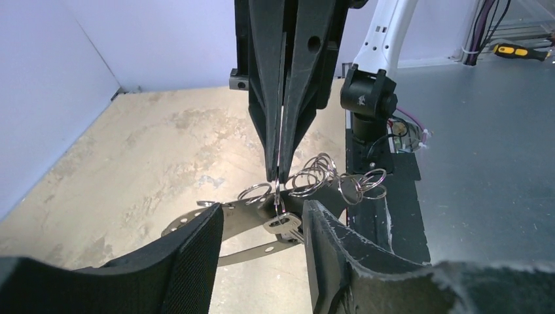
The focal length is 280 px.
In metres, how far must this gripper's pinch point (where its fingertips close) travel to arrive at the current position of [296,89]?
0.067

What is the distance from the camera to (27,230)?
1.818 feet

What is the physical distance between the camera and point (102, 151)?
2.287 ft

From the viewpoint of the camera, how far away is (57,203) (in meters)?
0.594

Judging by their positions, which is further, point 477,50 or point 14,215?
point 477,50

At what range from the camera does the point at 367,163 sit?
0.515 metres

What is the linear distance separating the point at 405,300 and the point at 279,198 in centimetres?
12.7

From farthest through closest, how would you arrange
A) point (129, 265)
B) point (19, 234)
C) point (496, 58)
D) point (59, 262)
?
point (496, 58) > point (19, 234) > point (59, 262) > point (129, 265)

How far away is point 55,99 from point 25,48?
0.126 metres

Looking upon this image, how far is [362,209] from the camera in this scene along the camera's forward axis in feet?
1.501

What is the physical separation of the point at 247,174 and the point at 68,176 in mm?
439

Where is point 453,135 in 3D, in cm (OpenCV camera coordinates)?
(32.7, -4.7, 53.2)

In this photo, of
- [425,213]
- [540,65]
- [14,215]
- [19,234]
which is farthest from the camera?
[540,65]

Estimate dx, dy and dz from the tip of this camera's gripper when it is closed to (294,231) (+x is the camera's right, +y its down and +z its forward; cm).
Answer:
(1.6, 2.1, 2.7)

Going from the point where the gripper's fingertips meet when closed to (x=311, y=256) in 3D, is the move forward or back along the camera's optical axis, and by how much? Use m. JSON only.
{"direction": "back", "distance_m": 0.019}

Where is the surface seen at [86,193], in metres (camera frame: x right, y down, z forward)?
(-0.421, 0.073, 0.600)

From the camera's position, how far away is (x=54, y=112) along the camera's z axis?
2.381 ft

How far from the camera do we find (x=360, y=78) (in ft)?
1.495

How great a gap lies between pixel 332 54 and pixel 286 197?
0.328 ft

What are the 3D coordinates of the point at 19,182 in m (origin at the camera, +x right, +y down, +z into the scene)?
(-0.608, 0.054, 0.645)

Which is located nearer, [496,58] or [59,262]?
[59,262]

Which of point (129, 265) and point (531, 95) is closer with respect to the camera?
point (129, 265)

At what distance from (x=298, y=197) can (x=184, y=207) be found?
0.415 meters

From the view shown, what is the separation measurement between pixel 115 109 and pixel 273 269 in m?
0.707

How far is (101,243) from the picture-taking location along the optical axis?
502 mm

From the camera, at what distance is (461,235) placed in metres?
0.399

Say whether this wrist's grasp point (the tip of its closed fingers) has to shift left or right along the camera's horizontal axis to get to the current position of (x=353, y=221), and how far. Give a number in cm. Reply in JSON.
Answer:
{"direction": "right", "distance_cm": 12.2}
